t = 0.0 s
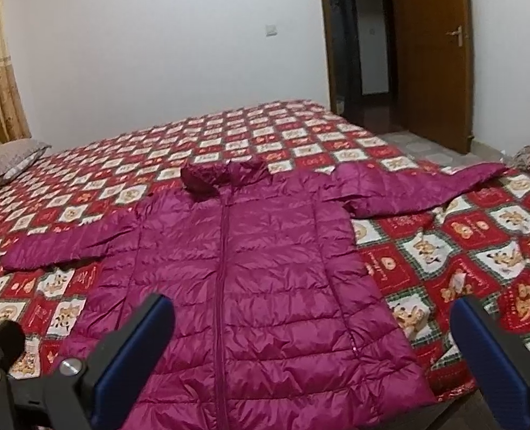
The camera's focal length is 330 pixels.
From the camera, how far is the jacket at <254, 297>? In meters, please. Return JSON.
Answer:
{"result_m": 0.41}
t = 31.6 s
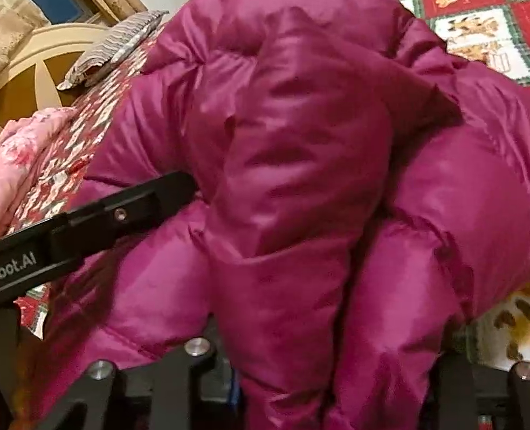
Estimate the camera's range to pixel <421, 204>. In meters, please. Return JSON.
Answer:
{"result_m": 0.08}
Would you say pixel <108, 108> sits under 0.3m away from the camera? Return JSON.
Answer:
{"result": false}
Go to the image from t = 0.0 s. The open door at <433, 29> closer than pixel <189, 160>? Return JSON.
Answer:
{"result": false}
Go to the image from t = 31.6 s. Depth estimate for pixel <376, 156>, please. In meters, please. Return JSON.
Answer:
{"result_m": 0.08}
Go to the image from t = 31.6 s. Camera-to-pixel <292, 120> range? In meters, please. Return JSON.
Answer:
{"result_m": 0.07}
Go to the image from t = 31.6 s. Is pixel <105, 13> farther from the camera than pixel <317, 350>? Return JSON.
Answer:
{"result": true}
